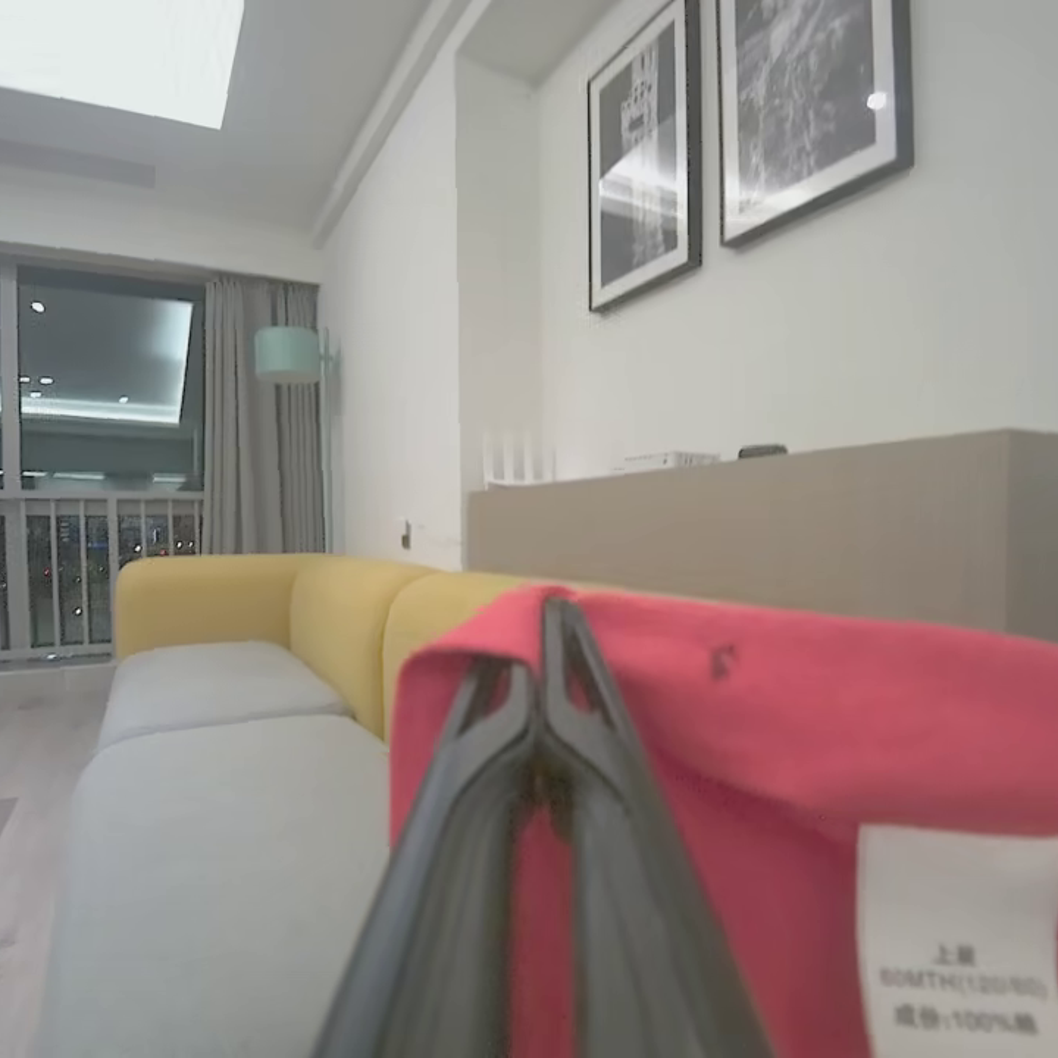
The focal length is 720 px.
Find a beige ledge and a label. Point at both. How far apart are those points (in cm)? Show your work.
Beige ledge: pixel (808, 515), depth ≈ 101.0 cm
Label: pixel (964, 939), depth ≈ 9.6 cm
Difference across the image ≈ 35.1 cm
Depth difference = 101.0 − 9.6 = 91.4 cm
Straight-line distance = √(difference across the image² + depth difference²) = √(35.1² + 91.4²) = 97.9 cm
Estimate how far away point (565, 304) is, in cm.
206.5
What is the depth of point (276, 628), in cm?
282.9
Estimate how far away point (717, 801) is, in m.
0.10
